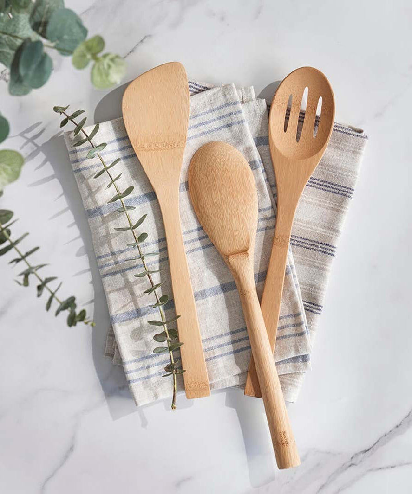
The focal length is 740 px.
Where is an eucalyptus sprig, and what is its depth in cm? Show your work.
Position in the image: (137, 240)
Endpoints: (80, 111), (174, 407)
Span in the image = sqrt((174 - 80)^2 + (407 - 111)^2) = 311 px
True span: about 28.0 cm
Depth = focal length * true span / span in the image = 740 * 28.0 / 311 = 66.6 cm
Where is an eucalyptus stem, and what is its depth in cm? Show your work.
Position in the image: (141, 256)
Endpoints: (64, 110), (175, 407)
Span in the image = sqrt((175 - 64)^2 + (407 - 110)^2) = 317 px
True span: about 28.6 cm
Depth = focal length * true span / span in the image = 740 * 28.6 / 317 = 66.8 cm
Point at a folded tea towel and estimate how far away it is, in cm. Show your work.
Position in the image: (203, 255)
Endpoints: (141, 403), (265, 102)
Span in the image = sqrt((265 - 141)^2 + (403 - 102)^2) = 326 px
True span: about 30.3 cm
Depth = focal length * true span / span in the image = 740 * 30.3 / 326 = 68.8 cm
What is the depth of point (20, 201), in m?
0.696
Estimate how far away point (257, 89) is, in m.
0.709
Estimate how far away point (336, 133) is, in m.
0.698
